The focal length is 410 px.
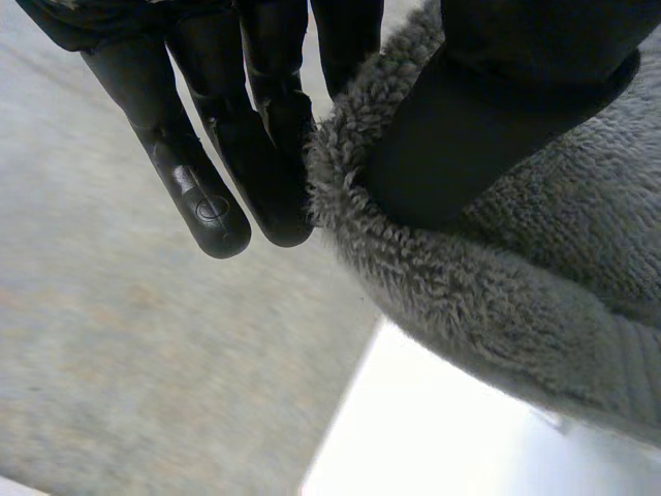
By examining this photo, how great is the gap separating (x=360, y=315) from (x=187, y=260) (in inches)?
13.18

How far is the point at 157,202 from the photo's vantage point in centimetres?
68.9

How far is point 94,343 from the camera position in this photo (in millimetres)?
646

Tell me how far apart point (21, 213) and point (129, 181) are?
0.17m

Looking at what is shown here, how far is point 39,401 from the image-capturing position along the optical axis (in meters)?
0.62

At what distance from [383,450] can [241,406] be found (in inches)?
10.20

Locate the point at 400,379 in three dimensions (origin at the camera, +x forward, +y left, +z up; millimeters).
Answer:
(656, -111, -208)

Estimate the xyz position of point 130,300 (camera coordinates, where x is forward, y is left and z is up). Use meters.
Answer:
(0.666, 0.332, -0.081)

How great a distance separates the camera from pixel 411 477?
1.738 feet

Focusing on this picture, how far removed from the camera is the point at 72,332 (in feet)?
2.10

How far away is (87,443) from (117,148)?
0.48 metres

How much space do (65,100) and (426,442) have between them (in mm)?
764

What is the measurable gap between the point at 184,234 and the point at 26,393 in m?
0.34

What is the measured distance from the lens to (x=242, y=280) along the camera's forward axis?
0.72 meters

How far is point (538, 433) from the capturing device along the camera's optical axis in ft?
1.40

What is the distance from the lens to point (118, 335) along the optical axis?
65.8 centimetres

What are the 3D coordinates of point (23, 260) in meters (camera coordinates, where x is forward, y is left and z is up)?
(0.626, 0.480, -0.015)

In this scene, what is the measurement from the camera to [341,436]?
706 millimetres
